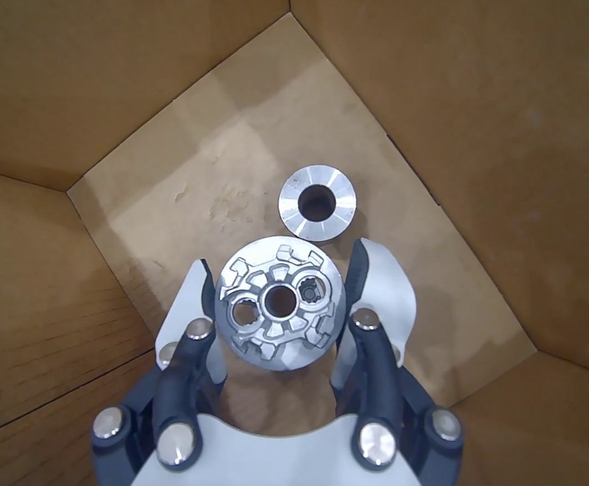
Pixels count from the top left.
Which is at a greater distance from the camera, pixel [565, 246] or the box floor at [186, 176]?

the box floor at [186, 176]

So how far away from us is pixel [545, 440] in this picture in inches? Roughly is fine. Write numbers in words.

five inches

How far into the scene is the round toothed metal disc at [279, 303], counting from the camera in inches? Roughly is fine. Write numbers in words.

four inches

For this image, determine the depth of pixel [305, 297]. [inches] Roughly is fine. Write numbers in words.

four inches

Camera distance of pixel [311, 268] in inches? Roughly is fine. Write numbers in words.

four inches

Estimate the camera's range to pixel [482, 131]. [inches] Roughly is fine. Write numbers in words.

four inches

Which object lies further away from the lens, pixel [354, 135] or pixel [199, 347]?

pixel [354, 135]

